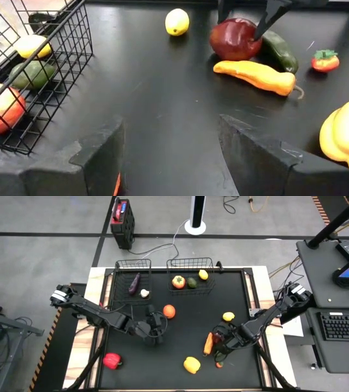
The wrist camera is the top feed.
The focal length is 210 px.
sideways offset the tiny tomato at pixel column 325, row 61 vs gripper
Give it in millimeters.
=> Approximately 260mm to the right.
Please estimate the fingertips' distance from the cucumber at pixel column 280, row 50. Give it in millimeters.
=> It measures 325mm.
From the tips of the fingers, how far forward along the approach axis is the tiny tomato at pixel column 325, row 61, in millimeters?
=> 223mm from the fingertips.
